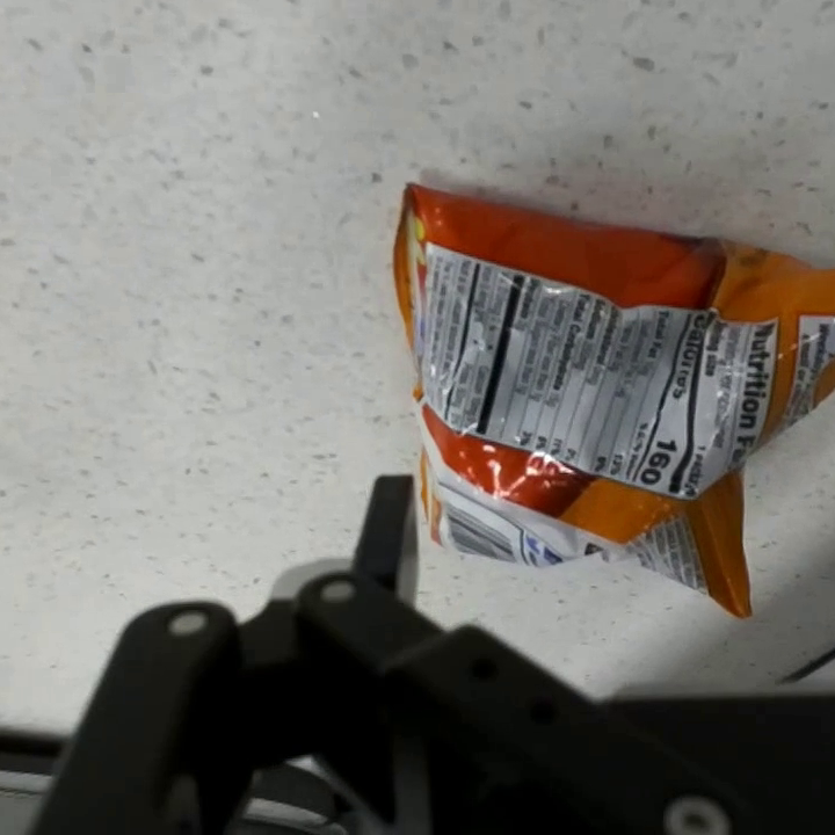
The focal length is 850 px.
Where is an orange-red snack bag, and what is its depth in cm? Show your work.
Location: (624, 349)
Edges: (616, 553), (663, 233)
Span in pixels = sqrt((663 - 616)**2 + (553 - 233)**2) = 323 px
Actual span ~ 7.6 cm
Depth = focal length * actual span / span in pixels = 850 * 7.6 / 323 = 20.0 cm
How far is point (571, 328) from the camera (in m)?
0.185
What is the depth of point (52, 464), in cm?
25.9
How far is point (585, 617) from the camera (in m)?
0.342
